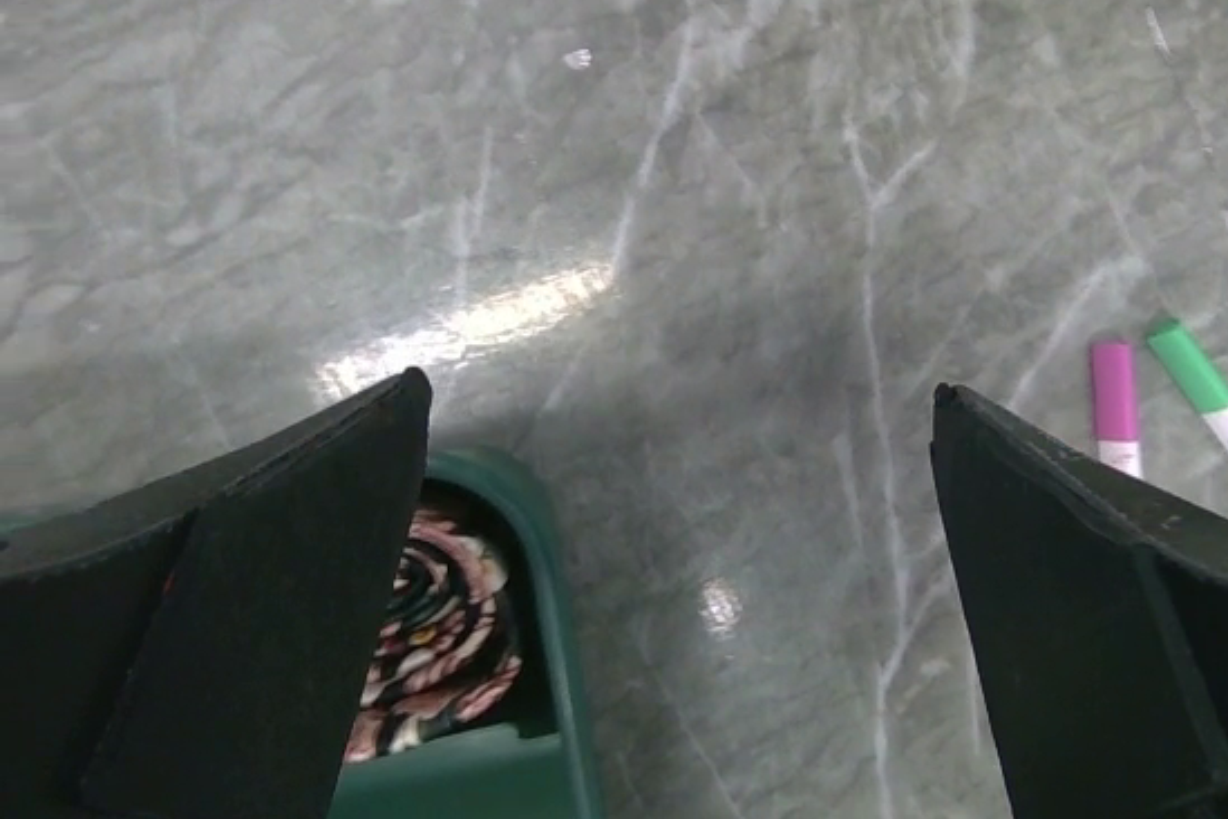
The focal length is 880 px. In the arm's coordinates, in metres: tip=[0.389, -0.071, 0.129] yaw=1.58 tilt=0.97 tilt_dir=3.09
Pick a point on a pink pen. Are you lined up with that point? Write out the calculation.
Pink pen: at (1115, 390)
Going straight down, the gripper lands at: (660, 388)
Offset right in the picture ~ 0.139 m
Offset up in the picture ~ 0.001 m
Picture right, in the arm's axes = (cos(yaw), sin(yaw)) = (cos(1.58), sin(1.58)) = (-0.009, 1.000)
Picture up, in the arm's axes = (-sin(yaw), cos(yaw)) = (-1.000, -0.009)
Move = offset right * picture right + offset up * picture up = 0.139 * (-0.009, 1.000) + 0.001 * (-1.000, -0.009) = (-0.002, 0.139) m
Target = tip + move = (0.389, -0.071) + (-0.002, 0.139) = (0.387, 0.068) m
Length of the move = sqrt((-0.002)**2 + 0.139**2) = 0.139 m
Lined up (within 0.02 m)? 0.139 >= 0.02, so no
